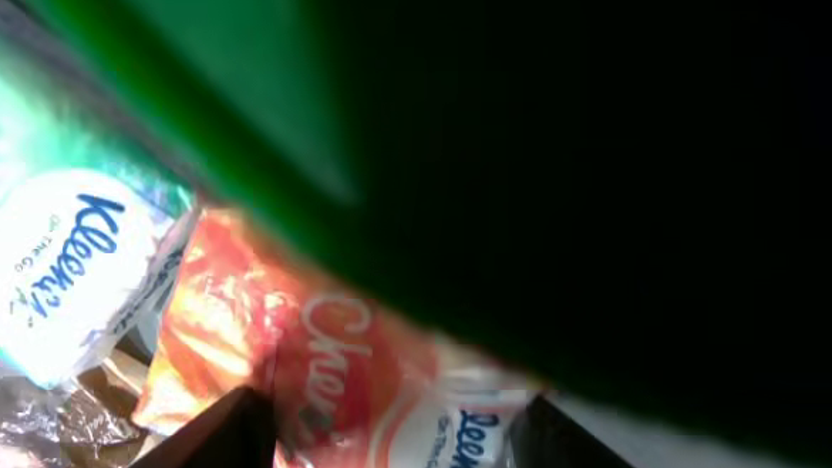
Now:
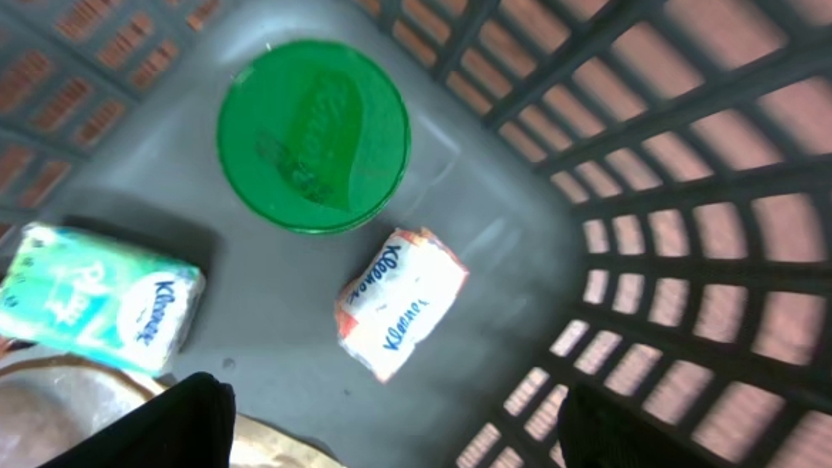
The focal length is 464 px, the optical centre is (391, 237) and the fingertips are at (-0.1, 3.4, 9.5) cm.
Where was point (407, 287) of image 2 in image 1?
out of view
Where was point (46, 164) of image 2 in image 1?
out of view
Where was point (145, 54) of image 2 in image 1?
out of view
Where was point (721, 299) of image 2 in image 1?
out of view
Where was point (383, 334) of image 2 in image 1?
out of view
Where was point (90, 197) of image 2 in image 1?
out of view
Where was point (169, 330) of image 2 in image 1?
[92, 313]
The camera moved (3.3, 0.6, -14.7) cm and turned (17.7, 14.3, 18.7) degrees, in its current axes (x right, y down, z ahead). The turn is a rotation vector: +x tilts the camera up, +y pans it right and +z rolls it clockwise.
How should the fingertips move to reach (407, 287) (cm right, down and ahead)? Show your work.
Match in image 1: out of view, so can't triangulate
Depth by eye ≈ 16.9 cm
Right of the camera = (x − centre x) × depth ÷ focal length = (407 − 391) × 16.9 ÷ 464 = 0.6 cm
Down from the camera = (y − centre y) × depth ÷ focal length = (287 − 237) × 16.9 ÷ 464 = 1.8 cm
From the fingertips = (right, down, depth) − fingertips = (0.6, 1.8, 16.9) − (-0.1, 3.4, 9.5) = (0.7, -1.6, 7.4) cm
Between the fingers? no
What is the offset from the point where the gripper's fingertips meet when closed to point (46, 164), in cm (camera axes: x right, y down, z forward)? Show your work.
Match in image 1: out of view, so can't triangulate
Depth by eye ≈ 19.7 cm
Right of the camera ≈ -14.9 cm
Down from the camera ≈ -3.1 cm
From the fingertips = (right, down, depth) − fingertips = (-14.9, -3.1, 19.7) − (-0.1, 3.4, 9.5) = (-14.8, -6.5, 10.2) cm
Between the fingers? no
